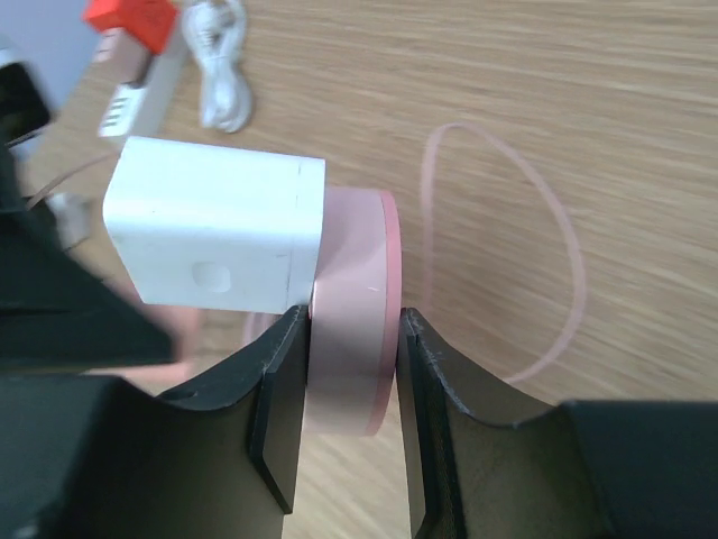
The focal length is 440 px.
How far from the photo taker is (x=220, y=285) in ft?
0.444

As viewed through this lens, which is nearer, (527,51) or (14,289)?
(14,289)

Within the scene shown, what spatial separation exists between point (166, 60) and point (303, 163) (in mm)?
448

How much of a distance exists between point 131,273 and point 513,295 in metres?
0.208

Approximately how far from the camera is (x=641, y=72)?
0.895ft

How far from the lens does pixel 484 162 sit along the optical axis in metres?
0.300

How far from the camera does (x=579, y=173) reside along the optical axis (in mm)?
269

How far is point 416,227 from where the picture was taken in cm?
30.6

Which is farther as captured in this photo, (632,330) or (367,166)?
(367,166)

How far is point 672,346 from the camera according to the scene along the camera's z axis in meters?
0.221

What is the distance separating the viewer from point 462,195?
0.299m

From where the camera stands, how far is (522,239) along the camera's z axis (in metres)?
0.272

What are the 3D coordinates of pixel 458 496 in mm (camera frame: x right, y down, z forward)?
(15, 35, 67)

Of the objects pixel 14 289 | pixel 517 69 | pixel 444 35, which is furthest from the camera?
pixel 444 35

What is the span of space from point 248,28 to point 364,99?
201 millimetres

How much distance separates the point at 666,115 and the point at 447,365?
0.254 m

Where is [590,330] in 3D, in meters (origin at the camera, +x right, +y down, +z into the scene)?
(0.126, 0.034, 0.239)

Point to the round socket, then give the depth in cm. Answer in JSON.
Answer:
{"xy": [357, 281], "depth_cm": 13.1}
